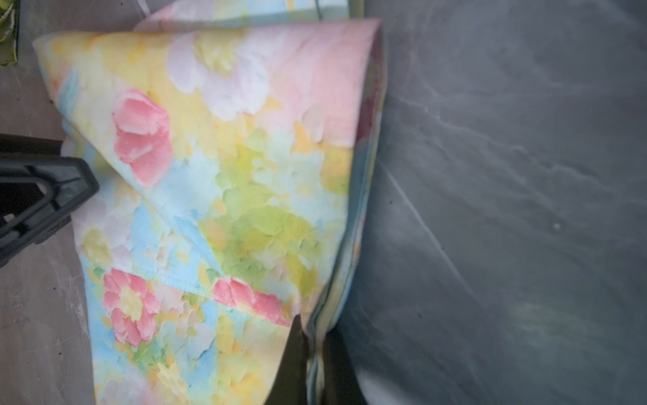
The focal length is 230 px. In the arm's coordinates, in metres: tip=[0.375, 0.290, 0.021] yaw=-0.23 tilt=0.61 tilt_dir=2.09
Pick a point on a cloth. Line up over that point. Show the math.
Cloth: pixel (221, 127)
Where the gripper would land: (326, 316)
Error right in the picture ~ -0.027 m
Error up in the picture ~ 0.074 m
Picture right, in the arm's axes = (cos(yaw), sin(yaw)) = (cos(-0.23), sin(-0.23)) = (0.974, -0.228)
Picture up, in the arm's axes = (-sin(yaw), cos(yaw)) = (0.228, 0.974)
Move = error right * picture right + error up * picture up = -0.027 * (0.974, -0.228) + 0.074 * (0.228, 0.974) = (-0.009, 0.078) m
New position = tip + move = (0.375, 0.290) + (-0.009, 0.078) = (0.366, 0.368) m
Distance to move = sqrt((-0.009)**2 + 0.078**2) = 0.079 m
Already lined up (within 0.02 m)? 0.079 >= 0.02, so no
